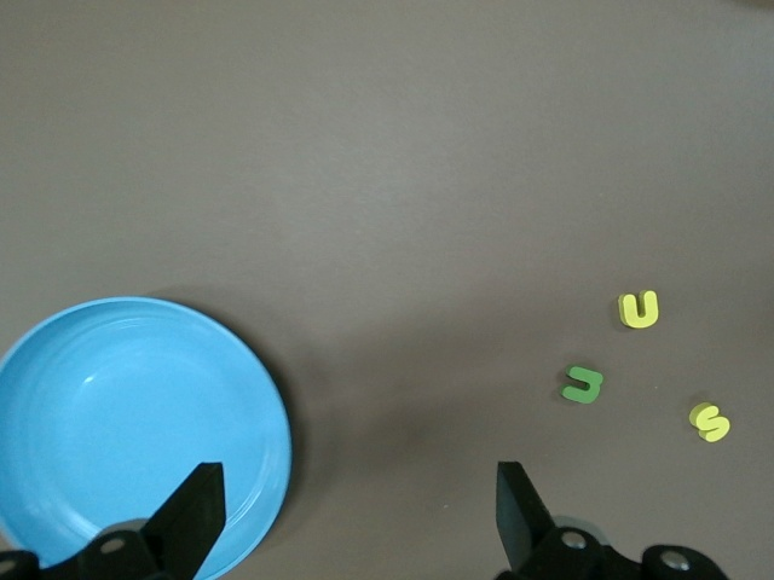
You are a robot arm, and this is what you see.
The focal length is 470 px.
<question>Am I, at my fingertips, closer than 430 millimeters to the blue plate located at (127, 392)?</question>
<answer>Yes</answer>
